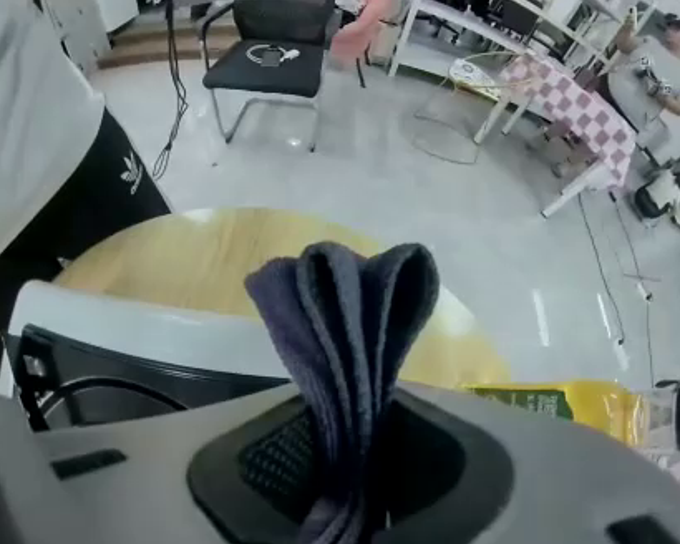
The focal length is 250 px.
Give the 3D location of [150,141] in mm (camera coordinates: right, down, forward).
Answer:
(-1171, -771, 1207)

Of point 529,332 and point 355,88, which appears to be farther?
point 355,88

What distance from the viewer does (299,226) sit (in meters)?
0.267

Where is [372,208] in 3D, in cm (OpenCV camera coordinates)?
(16.1, -32.0, 121.4)

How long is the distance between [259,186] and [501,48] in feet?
11.333

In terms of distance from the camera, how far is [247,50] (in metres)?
0.917

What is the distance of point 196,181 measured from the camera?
3.748 feet

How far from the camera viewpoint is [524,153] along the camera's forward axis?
1670mm

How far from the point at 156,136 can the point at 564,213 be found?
291.0 centimetres

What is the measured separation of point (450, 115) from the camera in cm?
166.8

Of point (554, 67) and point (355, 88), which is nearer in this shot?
point (554, 67)

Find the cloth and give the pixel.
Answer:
(342, 310)

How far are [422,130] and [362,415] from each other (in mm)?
1861

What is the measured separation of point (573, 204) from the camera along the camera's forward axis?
5.047ft

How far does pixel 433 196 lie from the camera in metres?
1.305

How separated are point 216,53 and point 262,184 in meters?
1.614

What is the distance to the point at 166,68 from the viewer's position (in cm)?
149.5

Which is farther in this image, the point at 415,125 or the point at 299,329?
the point at 415,125
